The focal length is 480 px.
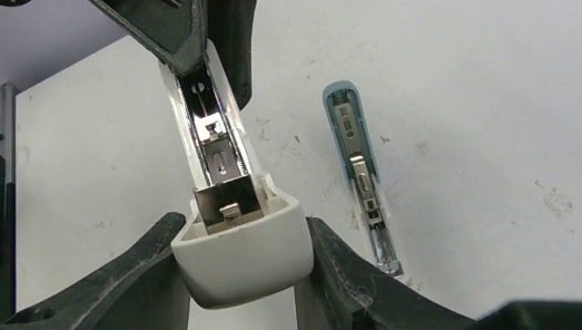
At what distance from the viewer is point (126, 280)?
0.289ft

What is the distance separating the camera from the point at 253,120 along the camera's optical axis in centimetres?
56.5

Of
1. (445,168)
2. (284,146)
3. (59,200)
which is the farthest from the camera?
(59,200)

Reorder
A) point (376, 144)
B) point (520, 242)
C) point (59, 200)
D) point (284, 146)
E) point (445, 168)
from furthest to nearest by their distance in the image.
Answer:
point (59, 200), point (284, 146), point (376, 144), point (445, 168), point (520, 242)

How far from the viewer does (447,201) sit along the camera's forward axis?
43.0 centimetres

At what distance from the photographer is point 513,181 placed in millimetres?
426

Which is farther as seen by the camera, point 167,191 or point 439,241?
point 167,191

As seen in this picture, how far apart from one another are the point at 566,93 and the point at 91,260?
498mm

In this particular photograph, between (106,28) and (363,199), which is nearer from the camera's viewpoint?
(363,199)

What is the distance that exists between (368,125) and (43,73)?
1.948 feet

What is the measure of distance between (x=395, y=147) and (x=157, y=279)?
0.410 metres

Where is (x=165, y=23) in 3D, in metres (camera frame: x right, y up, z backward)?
(-0.057, 0.064, -0.216)

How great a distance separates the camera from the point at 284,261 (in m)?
0.109

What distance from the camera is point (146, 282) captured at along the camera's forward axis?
0.090 meters

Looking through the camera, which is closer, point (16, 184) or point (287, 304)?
point (287, 304)

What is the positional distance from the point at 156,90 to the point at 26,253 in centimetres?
26.7

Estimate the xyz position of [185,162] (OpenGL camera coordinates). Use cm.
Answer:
(-12.3, 0.3, -55.2)

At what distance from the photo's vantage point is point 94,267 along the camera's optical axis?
491 mm

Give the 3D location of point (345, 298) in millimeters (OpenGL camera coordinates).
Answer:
(9, -23, -84)

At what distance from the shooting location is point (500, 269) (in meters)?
0.381

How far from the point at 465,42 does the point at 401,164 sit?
0.178 meters

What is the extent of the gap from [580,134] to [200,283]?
42.9cm

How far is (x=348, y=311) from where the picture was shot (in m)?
0.077
